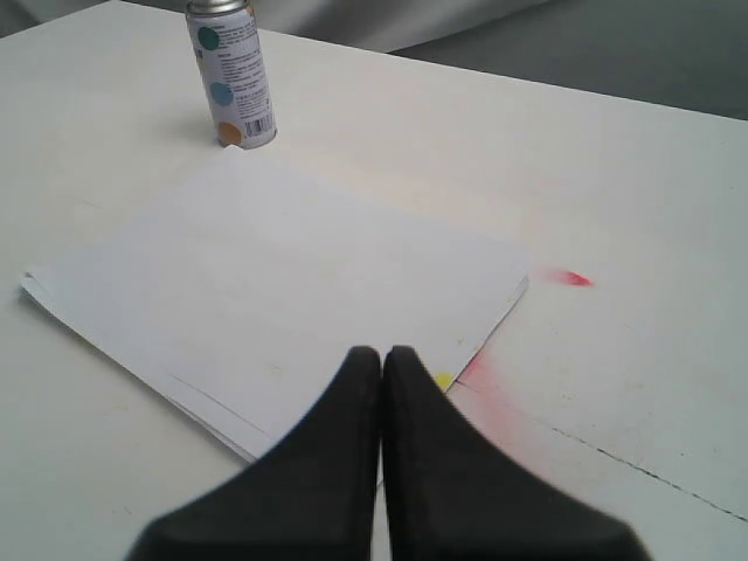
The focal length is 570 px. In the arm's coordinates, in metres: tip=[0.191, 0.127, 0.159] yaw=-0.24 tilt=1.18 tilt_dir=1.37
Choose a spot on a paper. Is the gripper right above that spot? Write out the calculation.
Paper: at (231, 297)
Where the gripper would land: below the picture
Offset right in the picture ≈ -0.112 m
Offset up in the picture ≈ 0.211 m
Picture right, in the arm's axes = (cos(yaw), sin(yaw)) = (cos(-0.24), sin(-0.24)) = (0.971, -0.238)
Picture up, in the arm's axes = (-sin(yaw), cos(yaw)) = (0.238, 0.971)
Move = offset right · picture right + offset up · picture up = -0.112 · (0.971, -0.238) + 0.211 · (0.238, 0.971) = (-0.059, 0.232) m
Target = tip + move = (0.191, 0.127) + (-0.059, 0.232) = (0.132, 0.359) m
Length of the move = √((-0.059)² + 0.232²) = 0.239 m
Lined up (within 0.02 m)? 0.239 ≥ 0.02, so no
